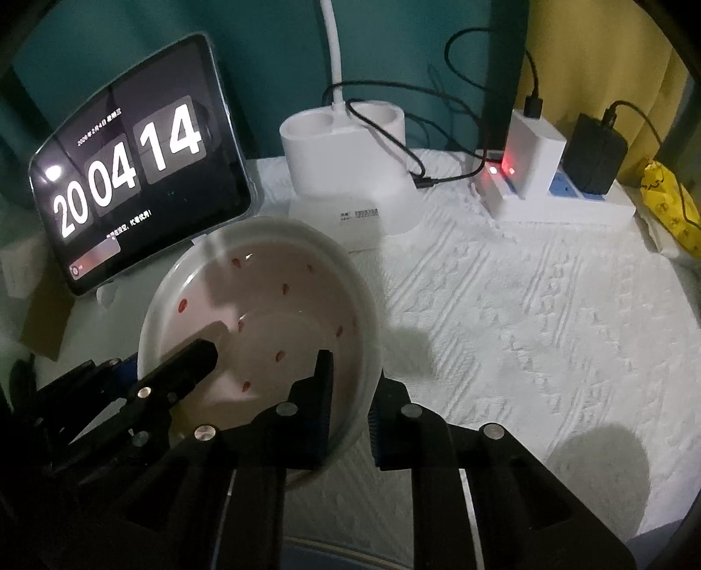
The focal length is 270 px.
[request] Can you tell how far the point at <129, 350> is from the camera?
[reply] Approx. 0.166 meters
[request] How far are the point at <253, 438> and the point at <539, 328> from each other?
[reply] Approx. 0.169 meters
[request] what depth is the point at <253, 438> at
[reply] Approx. 0.063 meters
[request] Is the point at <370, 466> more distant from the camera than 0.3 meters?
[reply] Nope
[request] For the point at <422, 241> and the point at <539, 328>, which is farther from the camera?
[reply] The point at <422, 241>
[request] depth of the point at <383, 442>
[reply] Approx. 0.068 meters
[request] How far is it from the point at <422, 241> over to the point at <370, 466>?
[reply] Approx. 0.148 meters
